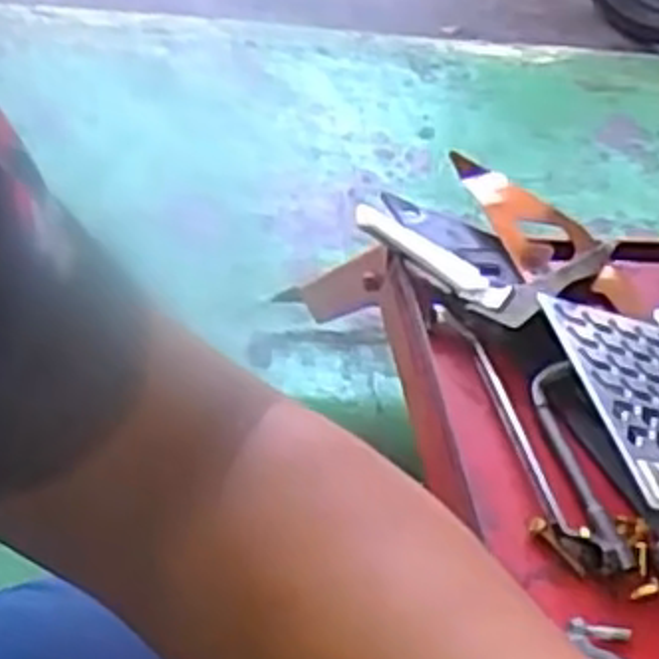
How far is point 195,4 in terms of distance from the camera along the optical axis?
6.264 feet

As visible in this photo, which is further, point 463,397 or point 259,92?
point 259,92

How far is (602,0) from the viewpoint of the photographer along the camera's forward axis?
206.1cm

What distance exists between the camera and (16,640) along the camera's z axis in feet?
1.977

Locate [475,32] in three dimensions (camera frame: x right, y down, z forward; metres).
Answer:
(0.233, -0.472, 1.913)

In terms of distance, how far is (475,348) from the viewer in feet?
2.367

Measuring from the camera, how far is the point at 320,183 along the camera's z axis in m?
1.532

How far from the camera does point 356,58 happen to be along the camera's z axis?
1750mm

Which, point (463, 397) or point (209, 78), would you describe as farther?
point (209, 78)

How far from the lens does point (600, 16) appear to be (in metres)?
2.064

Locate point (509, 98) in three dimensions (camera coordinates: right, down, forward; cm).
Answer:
(26.2, -33.5, 173.5)

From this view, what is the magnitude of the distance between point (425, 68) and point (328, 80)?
160 mm

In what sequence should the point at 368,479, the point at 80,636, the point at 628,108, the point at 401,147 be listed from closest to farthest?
1. the point at 368,479
2. the point at 80,636
3. the point at 401,147
4. the point at 628,108

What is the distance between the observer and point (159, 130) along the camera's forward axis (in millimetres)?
1589

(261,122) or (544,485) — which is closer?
(544,485)

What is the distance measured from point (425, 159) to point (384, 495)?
49.44 inches

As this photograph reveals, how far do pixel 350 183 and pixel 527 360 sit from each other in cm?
84.8

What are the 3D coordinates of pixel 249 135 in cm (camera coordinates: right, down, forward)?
(-10.7, -25.6, 158.5)

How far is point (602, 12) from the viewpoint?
6.789 feet

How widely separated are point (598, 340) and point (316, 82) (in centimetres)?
103.9

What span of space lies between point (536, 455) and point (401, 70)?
3.667 feet

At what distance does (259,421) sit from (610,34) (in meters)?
1.796

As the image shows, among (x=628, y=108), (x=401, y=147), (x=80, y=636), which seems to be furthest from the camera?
(x=628, y=108)
